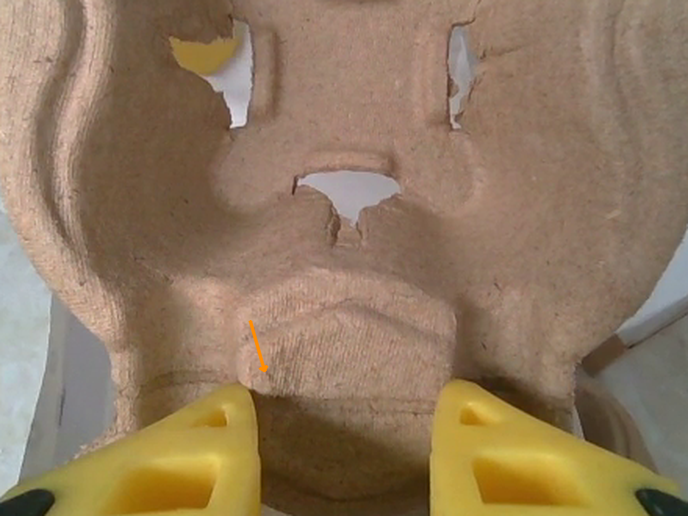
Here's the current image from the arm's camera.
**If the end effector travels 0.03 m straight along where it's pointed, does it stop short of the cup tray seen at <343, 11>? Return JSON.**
{"answer": true}

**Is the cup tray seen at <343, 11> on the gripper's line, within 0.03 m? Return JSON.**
{"answer": false}

